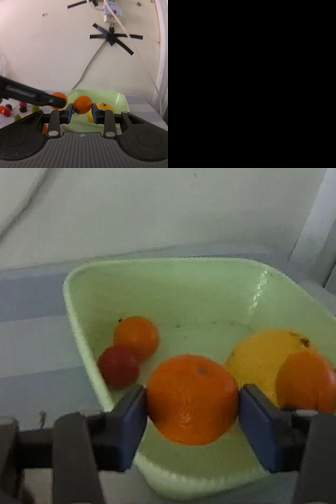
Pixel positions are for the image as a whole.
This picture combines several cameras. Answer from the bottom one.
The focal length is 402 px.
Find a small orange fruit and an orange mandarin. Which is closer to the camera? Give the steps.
Small orange fruit: pixel (137, 336), depth ≈ 24.8 cm
Orange mandarin: pixel (192, 397), depth ≈ 13.3 cm
Comparison: 13.3 < 24.8
Answer: orange mandarin
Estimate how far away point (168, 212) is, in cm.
38.7
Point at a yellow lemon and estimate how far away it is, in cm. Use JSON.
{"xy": [264, 355], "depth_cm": 21.8}
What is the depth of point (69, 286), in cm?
22.9
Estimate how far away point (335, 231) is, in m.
0.507
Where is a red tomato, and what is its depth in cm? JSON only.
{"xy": [119, 365], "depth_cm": 22.6}
